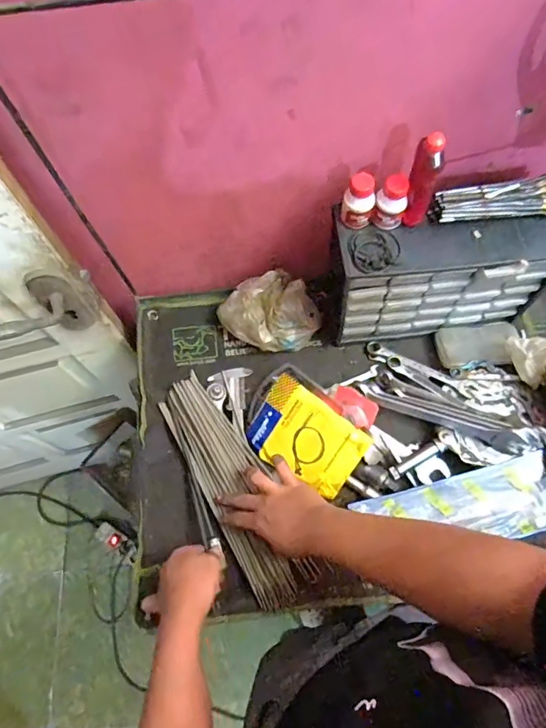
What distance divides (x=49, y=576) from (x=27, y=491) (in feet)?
0.848

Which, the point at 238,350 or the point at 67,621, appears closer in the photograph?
the point at 238,350

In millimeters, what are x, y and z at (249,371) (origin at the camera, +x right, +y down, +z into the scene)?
(-39, 13, 769)

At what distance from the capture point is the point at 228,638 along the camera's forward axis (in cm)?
125.1

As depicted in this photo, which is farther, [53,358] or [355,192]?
[53,358]

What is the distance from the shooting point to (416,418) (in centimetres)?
71.3

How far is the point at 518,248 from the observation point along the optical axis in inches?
23.60

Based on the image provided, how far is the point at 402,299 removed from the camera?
66.9cm

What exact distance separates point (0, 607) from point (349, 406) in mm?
1227

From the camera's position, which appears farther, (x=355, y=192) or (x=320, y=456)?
(x=320, y=456)

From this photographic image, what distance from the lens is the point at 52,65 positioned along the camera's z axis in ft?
1.531

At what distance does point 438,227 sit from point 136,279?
47.5cm

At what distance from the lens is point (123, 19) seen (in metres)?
0.444

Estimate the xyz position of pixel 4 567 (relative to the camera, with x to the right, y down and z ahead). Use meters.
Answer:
(-0.777, 0.590, 1.355)

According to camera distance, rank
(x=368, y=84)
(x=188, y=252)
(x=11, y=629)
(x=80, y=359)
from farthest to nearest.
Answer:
(x=11, y=629) → (x=80, y=359) → (x=188, y=252) → (x=368, y=84)

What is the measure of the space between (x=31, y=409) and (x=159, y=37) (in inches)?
32.75

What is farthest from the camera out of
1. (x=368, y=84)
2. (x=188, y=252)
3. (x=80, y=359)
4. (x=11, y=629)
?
(x=11, y=629)

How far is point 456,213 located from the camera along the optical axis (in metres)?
0.597

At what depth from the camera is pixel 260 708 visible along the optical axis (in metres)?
0.528

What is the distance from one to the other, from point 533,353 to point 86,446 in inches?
45.65

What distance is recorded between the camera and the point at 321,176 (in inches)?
25.10

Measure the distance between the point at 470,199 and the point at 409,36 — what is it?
0.662 ft

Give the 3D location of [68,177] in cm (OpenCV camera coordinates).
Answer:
(-25.7, -23.5, 58.7)
